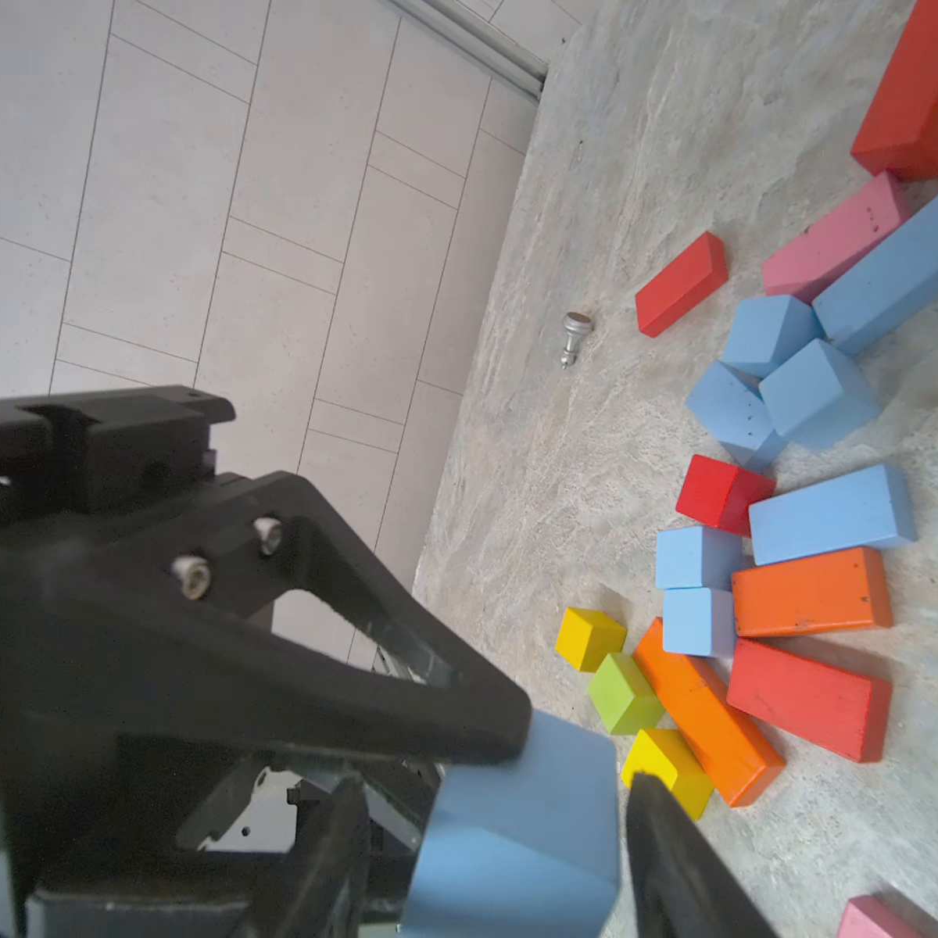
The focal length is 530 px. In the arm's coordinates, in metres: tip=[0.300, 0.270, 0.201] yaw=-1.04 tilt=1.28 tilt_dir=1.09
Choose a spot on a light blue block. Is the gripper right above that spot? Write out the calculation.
Light blue block: at (524, 844)
Going straight down, the gripper lands at: (500, 798)
Error right in the image ≈ 0.013 m
Error up in the image ≈ -0.006 m
Image right, in the arm's axes = (cos(yaw), sin(yaw)) = (cos(-1.04), sin(-1.04)) = (0.506, -0.862)
Image up, in the arm's axes = (-sin(yaw), cos(yaw)) = (0.862, 0.506)
Move = error right × image right + error up × image up = 0.013 × (0.506, -0.862) + (-0.006) × (0.862, 0.506) = (0.001, -0.014) m
New position = tip + move = (0.300, 0.270) + (0.001, -0.014) = (0.301, 0.256) m
Distance to move = √(0.001² + (-0.014)²) = 0.014 m
Lined up (within 0.02 m)? 0.014 < 0.02, so yes
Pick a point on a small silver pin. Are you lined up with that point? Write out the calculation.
Small silver pin: at (573, 333)
Going straight down, the gripper lands at: (500, 798)
Error right in the image ≈ -0.166 m, after correcting for the viewing angle (in raw pixels, the point is right of the landing spot)
Error up in the image ≈ 0.321 m
Image right, in the arm's axes = (cos(yaw), sin(yaw)) = (cos(-1.04), sin(-1.04)) = (0.506, -0.862)
Image up, in the arm's axes = (-sin(yaw), cos(yaw)) = (0.862, 0.506)
Move = error right × image right + error up × image up = -0.166 × (0.506, -0.862) + 0.321 × (0.862, 0.506) = (0.193, 0.306) m
New position = tip + move = (0.300, 0.270) + (0.193, 0.306) = (0.493, 0.576) m
Distance to move = √(0.193² + 0.306²) = 0.362 m
Lined up (within 0.02 m)? 0.362 ≥ 0.02, so no
